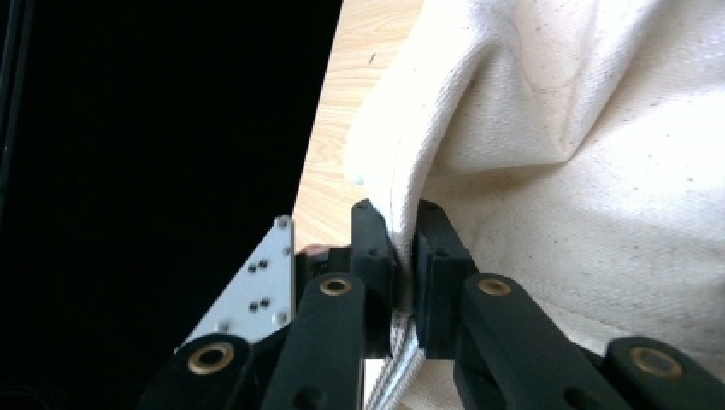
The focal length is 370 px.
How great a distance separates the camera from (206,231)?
110.9cm

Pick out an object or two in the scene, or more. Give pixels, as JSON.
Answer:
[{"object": "cloth", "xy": [599, 171]}]

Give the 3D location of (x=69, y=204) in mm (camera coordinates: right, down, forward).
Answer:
(-723, -1, 911)

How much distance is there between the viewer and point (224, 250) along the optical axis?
1158 millimetres

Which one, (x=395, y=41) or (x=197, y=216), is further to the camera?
(x=197, y=216)

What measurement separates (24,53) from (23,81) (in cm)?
5.8

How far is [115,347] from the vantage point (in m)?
1.07

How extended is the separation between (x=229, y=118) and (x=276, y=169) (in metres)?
0.21

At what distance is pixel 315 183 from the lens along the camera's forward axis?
0.56 m

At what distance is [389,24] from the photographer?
0.47m

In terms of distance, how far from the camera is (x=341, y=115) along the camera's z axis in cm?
52.5

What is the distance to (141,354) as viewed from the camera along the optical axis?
3.653 ft

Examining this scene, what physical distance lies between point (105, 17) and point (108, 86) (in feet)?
0.51

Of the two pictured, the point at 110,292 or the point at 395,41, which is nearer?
the point at 395,41

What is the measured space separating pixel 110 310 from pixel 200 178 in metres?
0.45

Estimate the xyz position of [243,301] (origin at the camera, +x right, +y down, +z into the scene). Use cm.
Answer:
(-6.0, 4.9, 18.9)

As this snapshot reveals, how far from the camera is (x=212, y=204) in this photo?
109.4cm

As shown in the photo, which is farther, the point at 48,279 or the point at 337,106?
the point at 48,279
